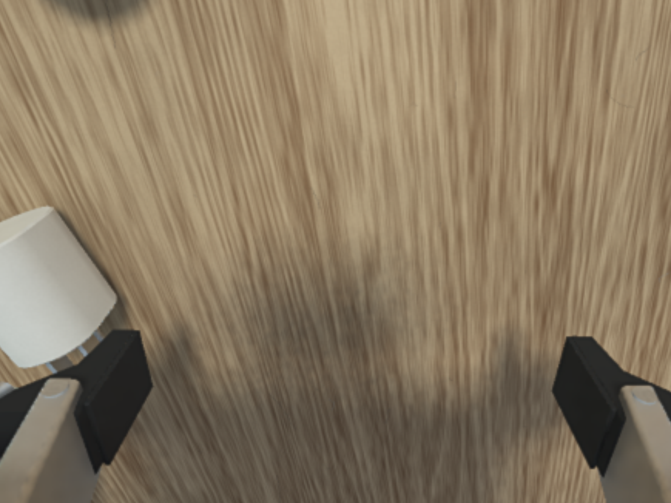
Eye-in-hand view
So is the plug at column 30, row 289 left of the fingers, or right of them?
left
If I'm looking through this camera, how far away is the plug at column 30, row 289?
roughly 12.2 centimetres
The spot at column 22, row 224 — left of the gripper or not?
yes
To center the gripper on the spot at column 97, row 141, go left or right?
left
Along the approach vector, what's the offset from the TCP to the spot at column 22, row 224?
roughly 2.4 centimetres
